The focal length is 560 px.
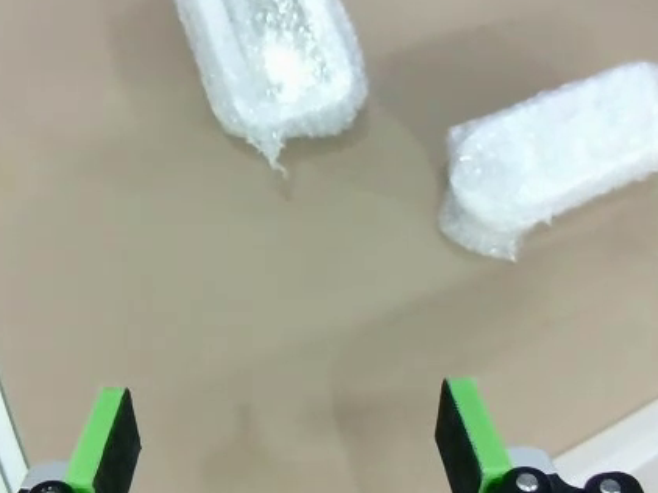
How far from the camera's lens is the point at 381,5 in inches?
14.47

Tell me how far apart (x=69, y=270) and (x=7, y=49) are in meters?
0.18

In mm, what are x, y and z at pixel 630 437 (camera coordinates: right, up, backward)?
(175, -109, -283)

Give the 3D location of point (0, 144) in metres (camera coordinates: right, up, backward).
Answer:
(-0.224, 0.070, -0.341)

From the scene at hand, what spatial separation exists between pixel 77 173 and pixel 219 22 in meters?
0.14

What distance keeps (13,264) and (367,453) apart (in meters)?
0.25

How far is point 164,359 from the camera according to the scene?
1.072ft

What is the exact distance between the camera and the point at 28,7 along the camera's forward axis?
357mm

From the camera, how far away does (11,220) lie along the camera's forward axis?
334 millimetres

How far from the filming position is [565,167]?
0.28 m

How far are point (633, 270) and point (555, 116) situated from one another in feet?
0.46

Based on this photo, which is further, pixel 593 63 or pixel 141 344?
pixel 593 63

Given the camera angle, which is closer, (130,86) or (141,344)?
(141,344)

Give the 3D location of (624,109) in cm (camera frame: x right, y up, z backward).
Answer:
(16.6, 7.4, -28.2)

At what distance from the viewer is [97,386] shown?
0.32m

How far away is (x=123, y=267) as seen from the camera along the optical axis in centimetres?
33.3

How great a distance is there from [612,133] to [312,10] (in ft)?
0.58

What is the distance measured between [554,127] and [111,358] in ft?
0.94

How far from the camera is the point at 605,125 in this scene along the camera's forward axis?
0.920 ft

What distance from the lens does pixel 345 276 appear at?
13.36 inches
